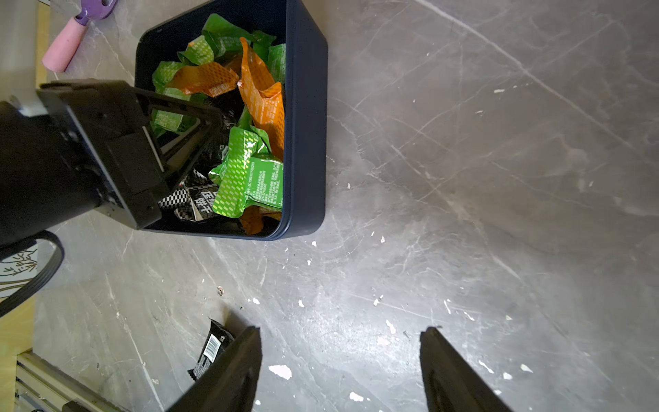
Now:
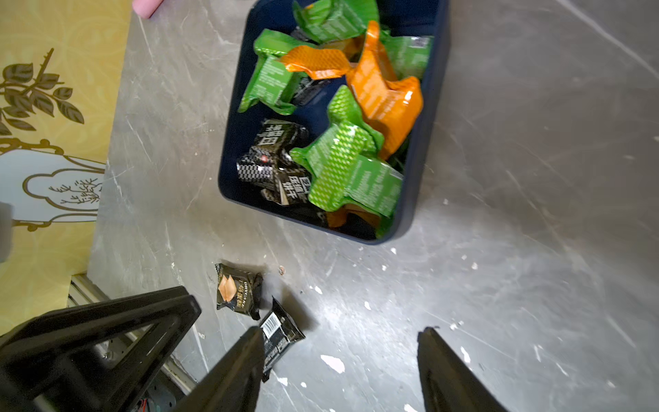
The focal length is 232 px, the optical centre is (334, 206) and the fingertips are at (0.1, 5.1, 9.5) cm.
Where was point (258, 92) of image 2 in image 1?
[161, 121]
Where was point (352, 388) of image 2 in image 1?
[301, 391]
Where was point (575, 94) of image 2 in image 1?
[430, 67]
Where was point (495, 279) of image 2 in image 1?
[401, 247]
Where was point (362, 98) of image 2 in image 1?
[251, 109]
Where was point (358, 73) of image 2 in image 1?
[244, 87]
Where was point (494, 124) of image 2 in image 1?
[374, 106]
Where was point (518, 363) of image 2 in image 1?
[434, 321]
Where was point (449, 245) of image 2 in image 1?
[359, 226]
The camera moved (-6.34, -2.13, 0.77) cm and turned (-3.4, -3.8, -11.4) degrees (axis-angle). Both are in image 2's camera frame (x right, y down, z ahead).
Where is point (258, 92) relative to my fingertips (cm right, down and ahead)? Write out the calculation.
In image 1: (161, 121)
Lens distortion: small
Corrected for the turn = (161, 121) rotated by (3.4, 3.8, 11.4) degrees = (200, 78)
Shift in x = 200 - 258 = -58 px
Pixels from centre = 200 - 334 = -134 px
Depth = (focal length · move right - pixels from centre · move ahead) / shift = (232 · (-6.34) - (-134) · 0.77) / (-58) = (-1470.88 - (-103.18)) / (-58) = -1367.7 / (-58) = 23.6 cm
Right of the camera ≈ -7.8 cm
Down from the camera ≈ -10.9 cm
Offset = (right, down, depth) - fingertips = (-7.8, -10.9, 23.6) - (0.1, 5.1, 9.5) = (-7.9, -16.0, 14.1) cm
Between the fingers? no
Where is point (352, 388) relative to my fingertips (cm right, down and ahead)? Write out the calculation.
In image 1: (301, 391)
Lens distortion: small
Corrected for the turn = (301, 391) rotated by (3.4, 3.8, 11.4) degrees = (285, 360)
Shift in x = 285 - 352 = -67 px
Pixels from centre = 285 - 334 = -49 px
Depth = (focal length · move right - pixels from centre · move ahead) / shift = (232 · (-6.34) - (-49) · 0.77) / (-67) = (-1470.88 - (-37.73)) / (-67) = -1433.15 / (-67) = 21.4 cm
Right of the camera ≈ 1.6 cm
Down from the camera ≈ 15.7 cm
Offset = (right, down, depth) - fingertips = (1.6, 15.7, 21.4) - (0.1, 5.1, 9.5) = (1.5, 10.6, 11.9) cm
Between the fingers? no
